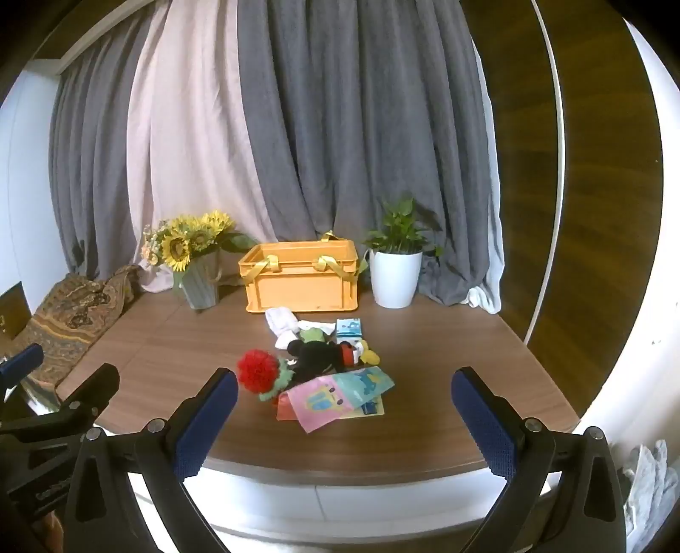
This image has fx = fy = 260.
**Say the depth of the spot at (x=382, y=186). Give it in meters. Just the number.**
0.686

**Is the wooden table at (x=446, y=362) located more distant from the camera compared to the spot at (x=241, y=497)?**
yes

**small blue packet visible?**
yes

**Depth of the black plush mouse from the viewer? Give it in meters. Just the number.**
0.448

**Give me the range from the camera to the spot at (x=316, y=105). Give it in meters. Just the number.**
0.587

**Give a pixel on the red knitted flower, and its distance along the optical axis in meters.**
(x=257, y=369), 0.401 meters

